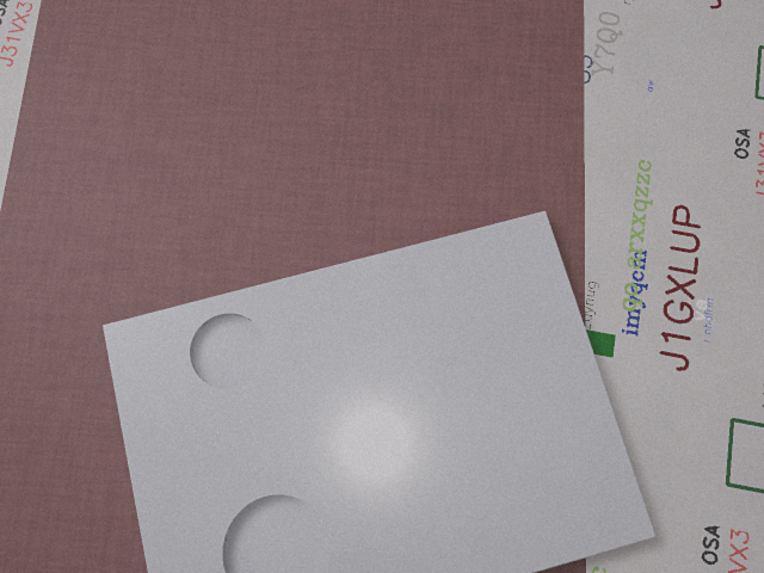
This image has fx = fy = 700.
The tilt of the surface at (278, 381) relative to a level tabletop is 0 degrees.
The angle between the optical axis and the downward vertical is 13 degrees.
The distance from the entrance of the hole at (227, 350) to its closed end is 5 millimetres.
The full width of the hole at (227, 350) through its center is 35 millimetres.
